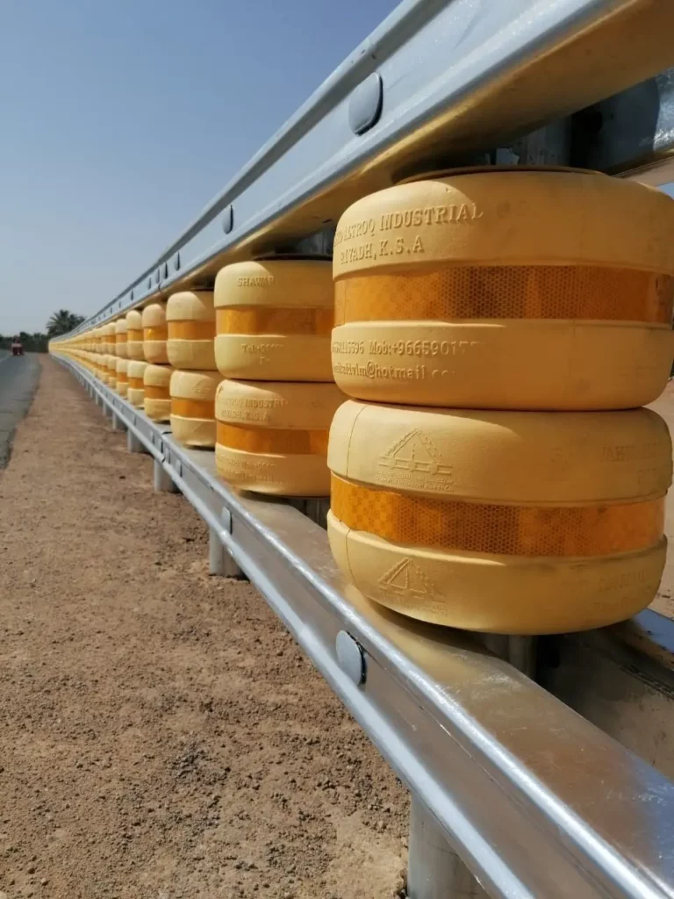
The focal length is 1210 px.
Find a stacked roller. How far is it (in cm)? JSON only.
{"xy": [274, 375], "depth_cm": 228.2}
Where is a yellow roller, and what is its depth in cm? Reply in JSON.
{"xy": [275, 436], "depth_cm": 228.3}
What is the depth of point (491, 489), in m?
1.532
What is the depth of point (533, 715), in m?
1.433
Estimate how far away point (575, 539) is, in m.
1.538
